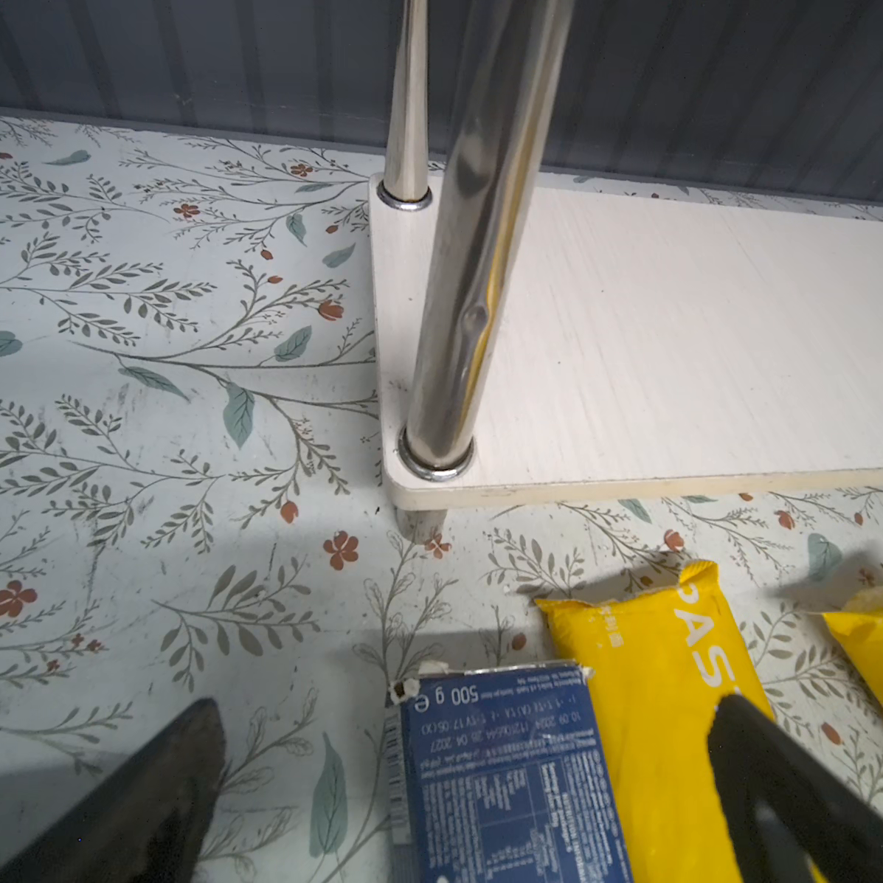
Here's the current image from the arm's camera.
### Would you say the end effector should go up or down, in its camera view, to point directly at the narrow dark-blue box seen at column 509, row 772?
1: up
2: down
2

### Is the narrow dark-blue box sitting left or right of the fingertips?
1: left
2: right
2

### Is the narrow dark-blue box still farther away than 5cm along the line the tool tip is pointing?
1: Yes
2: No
2

